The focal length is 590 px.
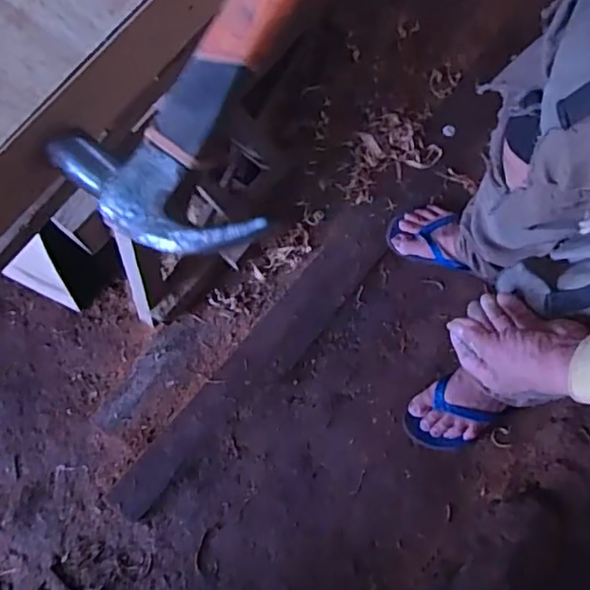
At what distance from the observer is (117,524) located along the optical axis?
1.071 m

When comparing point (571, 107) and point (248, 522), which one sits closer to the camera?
point (571, 107)

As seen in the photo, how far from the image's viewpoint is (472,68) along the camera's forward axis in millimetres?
1235

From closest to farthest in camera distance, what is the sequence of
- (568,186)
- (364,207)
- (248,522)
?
(568,186)
(248,522)
(364,207)

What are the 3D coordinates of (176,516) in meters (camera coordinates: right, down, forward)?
(-0.212, 0.397, 1.055)

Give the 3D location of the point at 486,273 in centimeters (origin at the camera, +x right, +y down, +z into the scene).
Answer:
(34.4, -3.8, 105.5)

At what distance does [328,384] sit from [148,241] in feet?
2.728

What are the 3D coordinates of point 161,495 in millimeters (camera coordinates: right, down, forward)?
(-240, 359, 1054)

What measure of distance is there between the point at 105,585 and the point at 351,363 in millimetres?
599

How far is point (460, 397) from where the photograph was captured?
1.000m

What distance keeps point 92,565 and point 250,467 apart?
1.140 feet

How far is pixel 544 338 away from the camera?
1.673 ft

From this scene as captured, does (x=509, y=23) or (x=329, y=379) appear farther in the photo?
(x=509, y=23)

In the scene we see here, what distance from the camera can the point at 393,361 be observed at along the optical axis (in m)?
1.098

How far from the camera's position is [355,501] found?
1.009 m

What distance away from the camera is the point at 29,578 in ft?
3.583

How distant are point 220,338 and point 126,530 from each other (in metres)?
0.385

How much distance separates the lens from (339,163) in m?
1.176

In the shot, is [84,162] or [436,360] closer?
[84,162]

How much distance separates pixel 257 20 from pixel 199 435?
35.06 inches

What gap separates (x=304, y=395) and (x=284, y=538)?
0.247 metres

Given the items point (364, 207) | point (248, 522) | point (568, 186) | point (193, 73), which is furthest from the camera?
point (364, 207)

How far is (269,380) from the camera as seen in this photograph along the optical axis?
1094 mm
